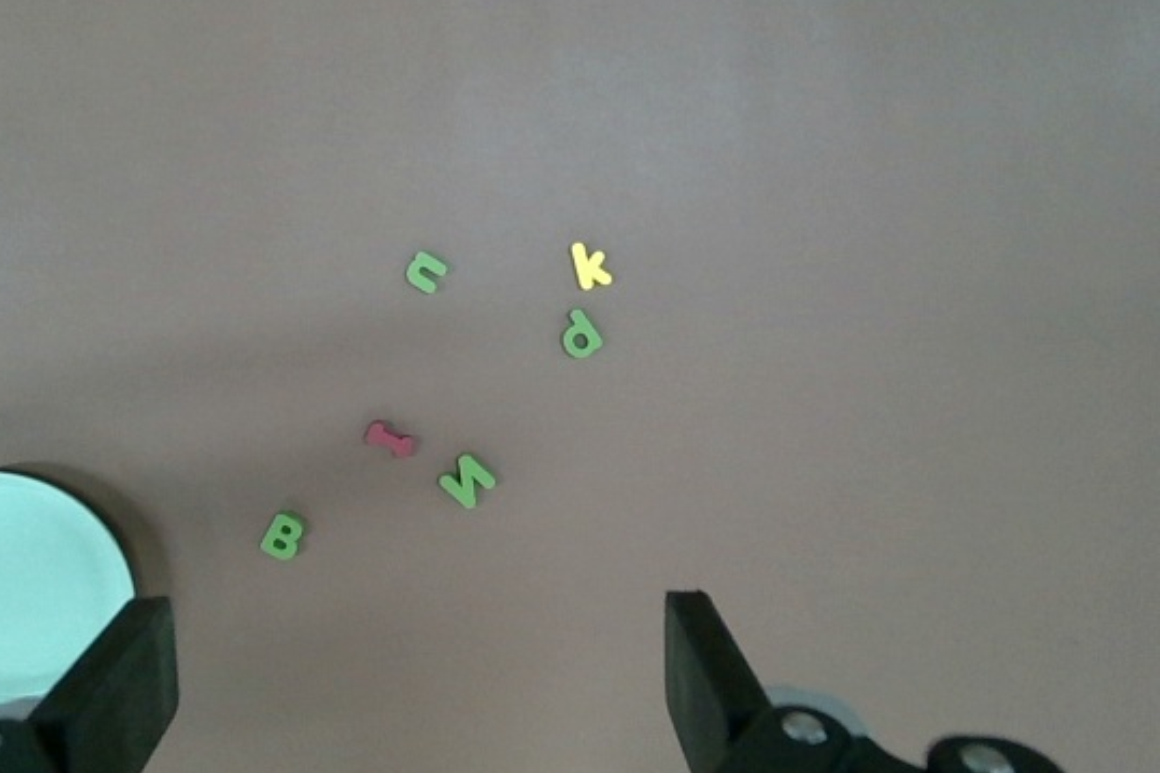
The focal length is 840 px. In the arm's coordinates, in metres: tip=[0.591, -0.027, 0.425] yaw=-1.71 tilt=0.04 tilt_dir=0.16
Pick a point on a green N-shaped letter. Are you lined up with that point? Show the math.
Green N-shaped letter: pixel (474, 472)
Going straight down, the gripper lands at: (461, 338)
Gap right in the image ≈ 0.007 m
Gap up in the image ≈ -0.096 m
Image right, in the arm's axes = (cos(yaw), sin(yaw)) = (cos(-1.71), sin(-1.71)) = (-0.139, -0.990)
Image up, in the arm's axes = (-sin(yaw), cos(yaw)) = (0.990, -0.139)
Move = gap right × image right + gap up × image up = 0.007 × (-0.139, -0.990) + (-0.096) × (0.990, -0.139) = (-0.096, 0.006) m
Goal = tip + move = (0.591, -0.027) + (-0.096, 0.006) = (0.495, -0.021) m
Length of the move = √((-0.096)² + 0.006²) = 0.096 m
Lined up (within 0.02 m)? 0.096 ≥ 0.02, so no
